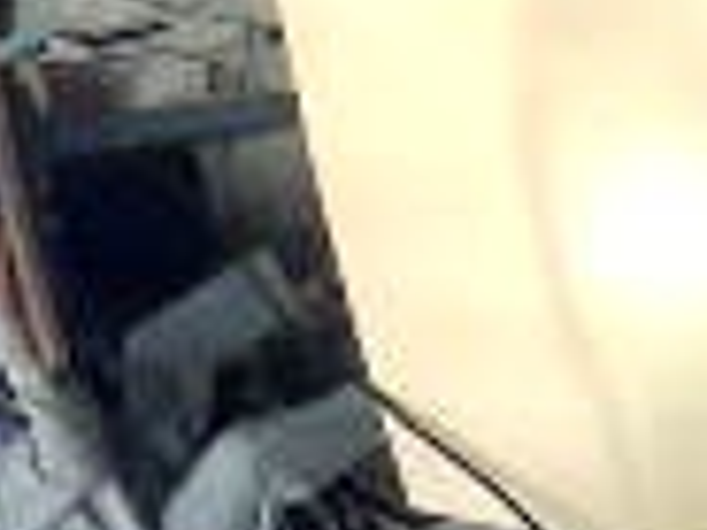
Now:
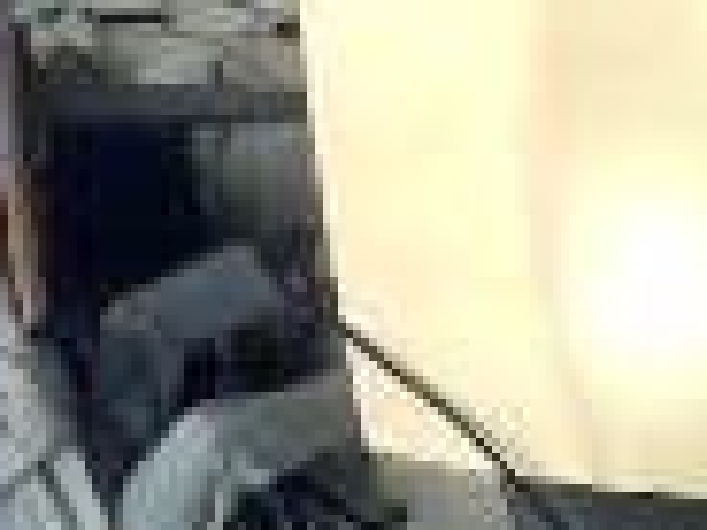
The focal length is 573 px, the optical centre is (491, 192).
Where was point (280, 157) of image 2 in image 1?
[285, 161]
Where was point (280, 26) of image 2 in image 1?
[271, 33]
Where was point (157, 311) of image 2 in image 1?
[178, 331]
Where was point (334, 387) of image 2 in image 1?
[363, 395]
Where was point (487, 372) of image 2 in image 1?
[520, 433]
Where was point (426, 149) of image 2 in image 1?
[433, 204]
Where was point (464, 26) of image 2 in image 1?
[463, 67]
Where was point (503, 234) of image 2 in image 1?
[526, 295]
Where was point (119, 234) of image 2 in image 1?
[133, 252]
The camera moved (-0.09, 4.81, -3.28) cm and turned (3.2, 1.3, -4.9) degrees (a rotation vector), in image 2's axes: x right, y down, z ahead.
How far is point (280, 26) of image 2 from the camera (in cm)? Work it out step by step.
Same point in image 1: (271, 33)
Lens distortion: too large to triangulate
Depth by eye ~ 150.7 cm
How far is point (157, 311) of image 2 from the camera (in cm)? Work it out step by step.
Same point in image 1: (178, 331)
Lens distortion: too large to triangulate
Depth by eye ~ 110.3 cm
